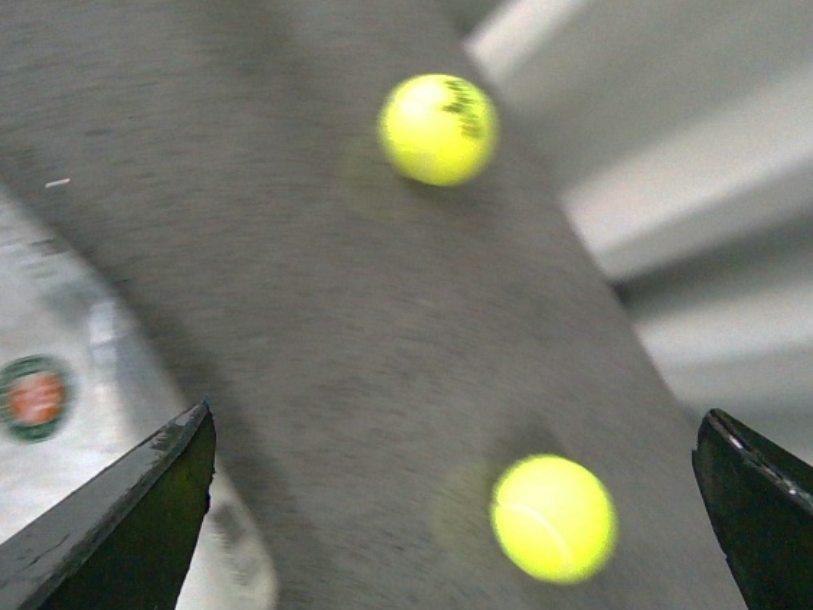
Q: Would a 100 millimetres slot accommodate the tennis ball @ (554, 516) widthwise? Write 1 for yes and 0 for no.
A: 1
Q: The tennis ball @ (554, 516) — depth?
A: about 30 centimetres
